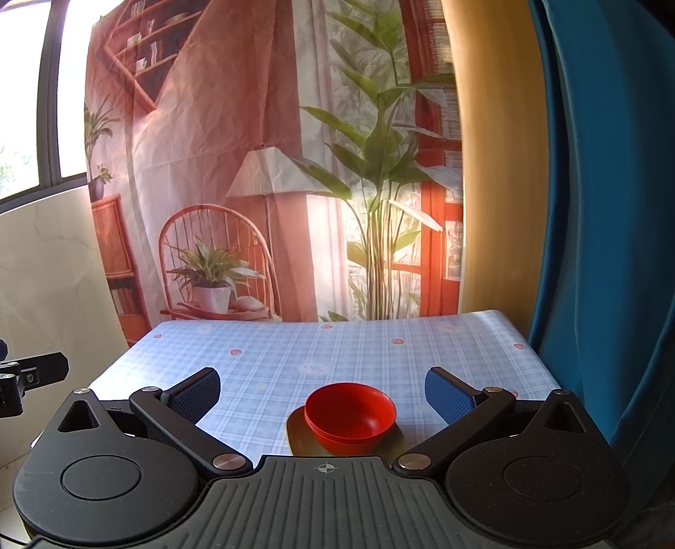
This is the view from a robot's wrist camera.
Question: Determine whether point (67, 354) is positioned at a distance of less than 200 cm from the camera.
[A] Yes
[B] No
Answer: A

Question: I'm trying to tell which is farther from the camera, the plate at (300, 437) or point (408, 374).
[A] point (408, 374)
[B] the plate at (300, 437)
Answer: A

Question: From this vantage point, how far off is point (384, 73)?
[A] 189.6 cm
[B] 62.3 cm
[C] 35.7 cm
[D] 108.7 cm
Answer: B

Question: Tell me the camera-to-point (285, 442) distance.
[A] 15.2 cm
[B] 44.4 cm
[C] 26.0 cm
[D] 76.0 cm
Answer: B

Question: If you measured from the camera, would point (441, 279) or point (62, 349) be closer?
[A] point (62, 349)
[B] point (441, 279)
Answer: B

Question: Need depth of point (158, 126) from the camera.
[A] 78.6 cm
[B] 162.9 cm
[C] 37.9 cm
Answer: A

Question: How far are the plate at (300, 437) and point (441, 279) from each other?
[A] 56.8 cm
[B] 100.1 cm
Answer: A

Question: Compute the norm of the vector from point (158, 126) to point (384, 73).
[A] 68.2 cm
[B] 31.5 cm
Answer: A

